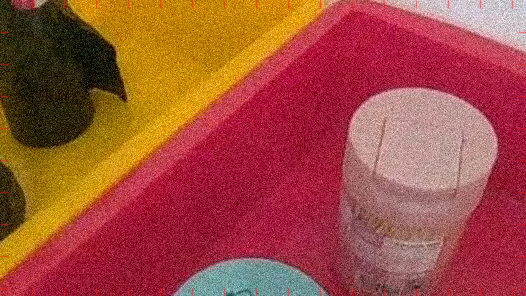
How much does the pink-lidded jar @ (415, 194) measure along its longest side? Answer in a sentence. Judging from the image, the pink-lidded jar @ (415, 194) is about 85 millimetres long.
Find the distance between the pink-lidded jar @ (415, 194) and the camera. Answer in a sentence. Along the camera's viewing axis, the pink-lidded jar @ (415, 194) is 197 millimetres out.
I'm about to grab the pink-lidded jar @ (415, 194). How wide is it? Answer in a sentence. The width of the pink-lidded jar @ (415, 194) is 46 millimetres.
